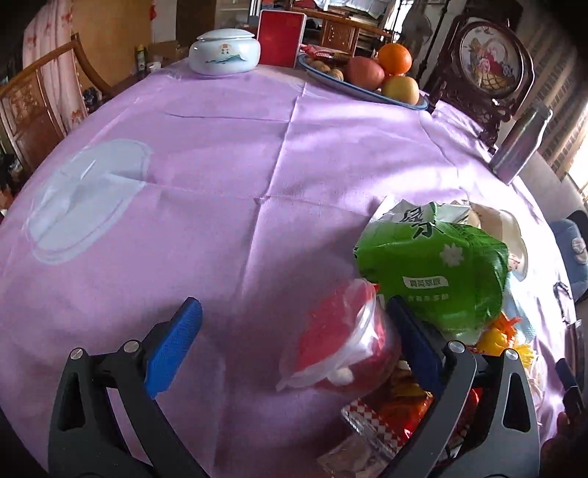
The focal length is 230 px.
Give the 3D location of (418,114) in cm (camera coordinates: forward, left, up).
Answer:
(35.0, -24.6, 23.9)

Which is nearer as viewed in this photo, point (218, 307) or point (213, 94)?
point (218, 307)

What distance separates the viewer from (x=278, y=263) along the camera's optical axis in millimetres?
131

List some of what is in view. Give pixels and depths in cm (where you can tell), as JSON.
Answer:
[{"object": "purple tablecloth", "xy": [221, 166], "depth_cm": 17.1}, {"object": "white lidded jar", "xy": [224, 52], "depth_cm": 26.7}, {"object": "green wrapper", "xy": [434, 265], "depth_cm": 8.9}, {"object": "red snack packet", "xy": [401, 408]}, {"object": "fruit plate", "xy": [368, 88]}, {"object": "red box", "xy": [281, 37]}]

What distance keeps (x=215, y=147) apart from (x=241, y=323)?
0.496 feet

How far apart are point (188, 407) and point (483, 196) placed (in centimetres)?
38.8

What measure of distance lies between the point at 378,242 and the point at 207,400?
11.9 cm

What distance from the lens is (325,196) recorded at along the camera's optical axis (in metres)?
0.168

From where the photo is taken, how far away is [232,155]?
181mm

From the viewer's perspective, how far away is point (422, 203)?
0.624ft

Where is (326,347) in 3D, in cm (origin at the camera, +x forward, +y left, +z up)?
(7.6, -1.2, -4.2)

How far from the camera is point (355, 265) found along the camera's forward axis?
13.8 cm

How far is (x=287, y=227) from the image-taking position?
0.481 ft

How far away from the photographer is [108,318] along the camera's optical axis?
91 mm

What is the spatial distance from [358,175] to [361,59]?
31.2cm

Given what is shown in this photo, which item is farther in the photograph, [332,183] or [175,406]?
[332,183]

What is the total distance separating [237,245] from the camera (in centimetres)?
13.3
